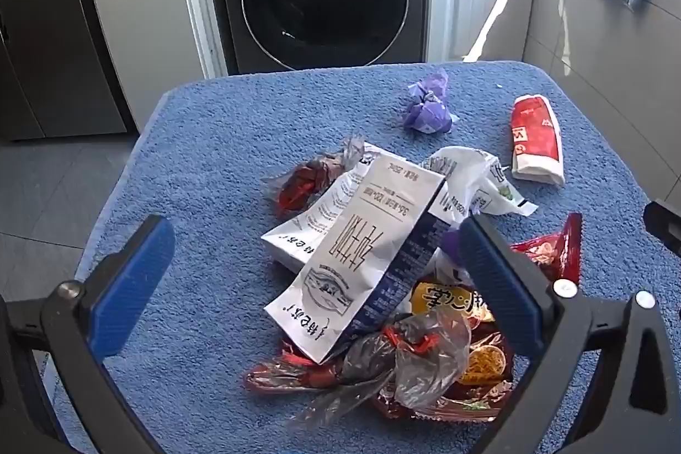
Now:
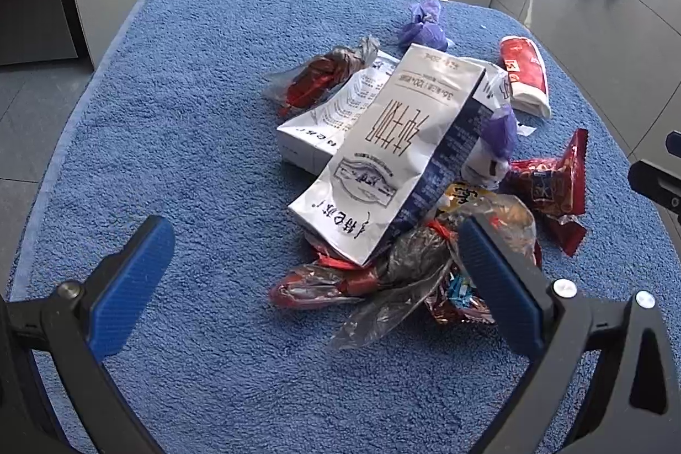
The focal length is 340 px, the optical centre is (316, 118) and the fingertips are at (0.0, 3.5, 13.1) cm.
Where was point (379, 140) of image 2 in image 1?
[339, 254]
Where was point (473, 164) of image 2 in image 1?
[442, 268]
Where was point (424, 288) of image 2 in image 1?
[371, 388]
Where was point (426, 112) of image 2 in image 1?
[381, 228]
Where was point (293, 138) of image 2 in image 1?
[273, 246]
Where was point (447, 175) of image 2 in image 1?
[402, 287]
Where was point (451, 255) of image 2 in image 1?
[395, 363]
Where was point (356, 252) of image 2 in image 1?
[316, 352]
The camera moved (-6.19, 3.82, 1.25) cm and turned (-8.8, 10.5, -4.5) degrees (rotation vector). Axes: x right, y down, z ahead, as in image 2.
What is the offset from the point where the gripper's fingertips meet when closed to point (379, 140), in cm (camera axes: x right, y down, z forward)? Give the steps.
Match in image 1: (339, 254)
Lens distortion: small
Without the rotation = (339, 254) rotated by (8.8, -10.5, 4.5) degrees = (268, 196)
Parallax in x = 268 - 379 = -111 px
Pixels from centre = 268 - 316 = -48 px
Depth = (focal length × move right - pixels from centre × move ahead) / parallax = (340 × (-6.19) - (-48) × 1.25) / (-111) = (-2104.6 - (-60)) / (-111) = -2044.6 / (-111) = 18.4 cm
Right of the camera = (x - centre x) × depth / focal length = (379 - 316) × 18.4 / 340 = 3.4 cm
Down from the camera = (y - centre y) × depth / focal length = (140 - 118) × 18.4 / 340 = 1.2 cm
From the fingertips = (right, down, depth) - fingertips = (3.4, 1.2, 18.4) - (0.0, 3.5, 13.1) = (3.4, -2.3, 5.3) cm
Between the fingers? no
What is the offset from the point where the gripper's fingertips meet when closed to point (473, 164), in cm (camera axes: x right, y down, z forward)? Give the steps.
Match in image 1: (442, 268)
Lens distortion: noticeable, but triangulation still works here
Without the rotation = (442, 268) rotated by (8.8, -10.5, 4.5) degrees = (361, 210)
Parallax in x = 361 - 473 = -112 px
Pixels from centre = 361 - 316 = 45 px
Depth = (focal length × move right - pixels from centre × move ahead) / parallax = (340 × (-6.19) - 45 × 1.25) / (-112) = (-2104.6 - 56.25) / (-112) = -2160.85 / (-112) = 19.3 cm
Right of the camera ≈ 9.8 cm
Down from the camera ≈ 2.8 cm
From the fingertips = (right, down, depth) - fingertips = (9.8, 2.8, 19.3) - (0.0, 3.5, 13.1) = (9.8, -0.7, 6.2) cm
Between the fingers? no
